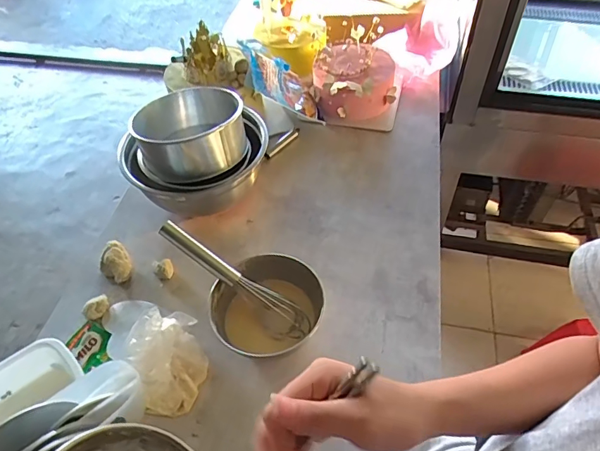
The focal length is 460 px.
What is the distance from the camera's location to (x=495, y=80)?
1.130m

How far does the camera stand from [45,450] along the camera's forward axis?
0.482 meters

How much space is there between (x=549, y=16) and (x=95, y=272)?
5.558 ft

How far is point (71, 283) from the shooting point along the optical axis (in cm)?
75.1

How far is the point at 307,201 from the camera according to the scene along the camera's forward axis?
0.854m

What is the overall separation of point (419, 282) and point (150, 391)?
17.06 inches

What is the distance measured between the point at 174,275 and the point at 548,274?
1331 mm

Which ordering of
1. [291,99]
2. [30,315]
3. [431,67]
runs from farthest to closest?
1. [30,315]
2. [431,67]
3. [291,99]

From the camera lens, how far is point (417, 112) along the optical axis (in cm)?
104.1

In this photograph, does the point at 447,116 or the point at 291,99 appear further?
the point at 447,116

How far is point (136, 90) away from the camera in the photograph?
2350 mm

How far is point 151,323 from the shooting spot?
22.76 inches

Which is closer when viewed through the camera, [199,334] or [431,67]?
[199,334]

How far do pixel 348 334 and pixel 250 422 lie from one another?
0.186 meters

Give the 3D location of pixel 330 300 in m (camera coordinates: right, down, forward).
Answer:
(0.047, 0.117, 0.712)

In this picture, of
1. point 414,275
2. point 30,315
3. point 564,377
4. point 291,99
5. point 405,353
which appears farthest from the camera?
point 30,315

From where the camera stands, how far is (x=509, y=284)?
1553 mm

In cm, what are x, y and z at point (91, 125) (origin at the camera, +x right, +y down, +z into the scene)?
(-96.5, -46.4, 211.0)

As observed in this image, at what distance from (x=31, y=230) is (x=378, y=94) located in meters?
1.462

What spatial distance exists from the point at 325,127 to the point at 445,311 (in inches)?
34.24

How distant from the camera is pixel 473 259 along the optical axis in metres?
1.538

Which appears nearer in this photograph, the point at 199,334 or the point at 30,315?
the point at 199,334

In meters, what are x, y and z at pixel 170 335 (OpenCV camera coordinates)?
(-0.161, 0.137, 0.569)
